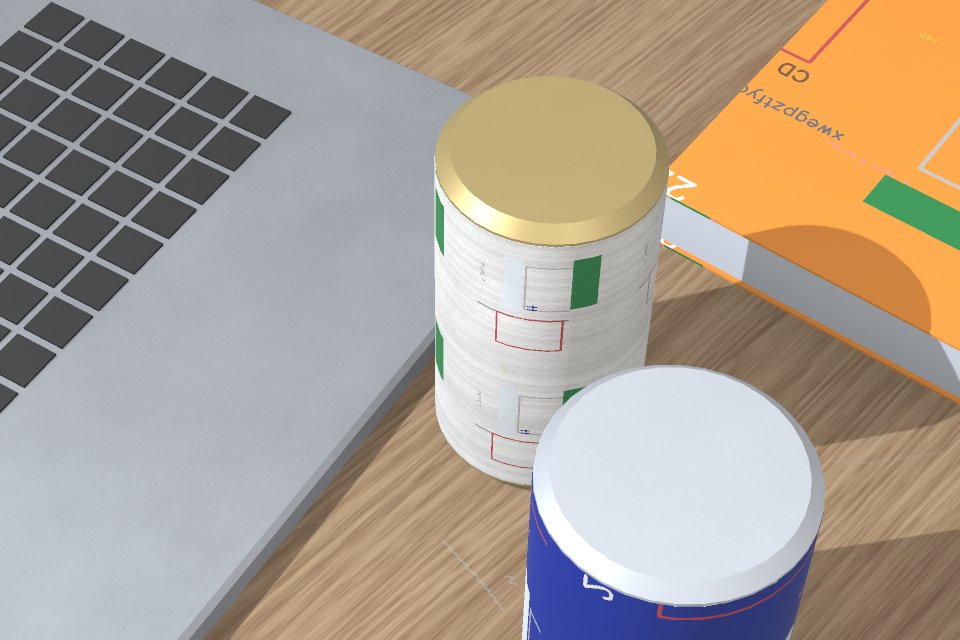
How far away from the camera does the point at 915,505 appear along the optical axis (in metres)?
0.625

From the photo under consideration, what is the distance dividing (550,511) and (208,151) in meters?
0.263

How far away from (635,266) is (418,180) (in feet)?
0.516

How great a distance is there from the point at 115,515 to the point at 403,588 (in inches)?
3.57

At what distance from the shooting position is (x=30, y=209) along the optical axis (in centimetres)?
68.3

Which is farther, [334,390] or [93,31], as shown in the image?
[93,31]

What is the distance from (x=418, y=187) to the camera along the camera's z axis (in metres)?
0.694

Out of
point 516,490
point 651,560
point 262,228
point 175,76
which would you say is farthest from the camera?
point 175,76

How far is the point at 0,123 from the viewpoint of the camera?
0.709 m

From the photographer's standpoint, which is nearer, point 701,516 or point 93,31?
point 701,516

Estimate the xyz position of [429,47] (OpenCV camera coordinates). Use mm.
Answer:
(-19, -104, 758)

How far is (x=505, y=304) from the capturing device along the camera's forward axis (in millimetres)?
558

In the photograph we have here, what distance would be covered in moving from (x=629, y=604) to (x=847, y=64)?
0.993ft

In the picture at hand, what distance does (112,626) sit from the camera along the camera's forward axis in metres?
0.578

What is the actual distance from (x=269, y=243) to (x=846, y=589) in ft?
0.739

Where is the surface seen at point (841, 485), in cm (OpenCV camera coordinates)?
(11.5, 5.3, 62.9)

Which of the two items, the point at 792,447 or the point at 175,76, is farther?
the point at 175,76

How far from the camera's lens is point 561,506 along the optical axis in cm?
48.9

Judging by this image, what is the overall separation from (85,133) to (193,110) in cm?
3.9

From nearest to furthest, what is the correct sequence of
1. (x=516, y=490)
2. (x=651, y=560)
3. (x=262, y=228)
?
1. (x=651, y=560)
2. (x=516, y=490)
3. (x=262, y=228)

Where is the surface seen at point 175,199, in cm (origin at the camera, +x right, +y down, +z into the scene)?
(-10.6, -4.2, 68.7)

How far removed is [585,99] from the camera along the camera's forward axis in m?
0.565

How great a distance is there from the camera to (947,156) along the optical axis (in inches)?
27.11
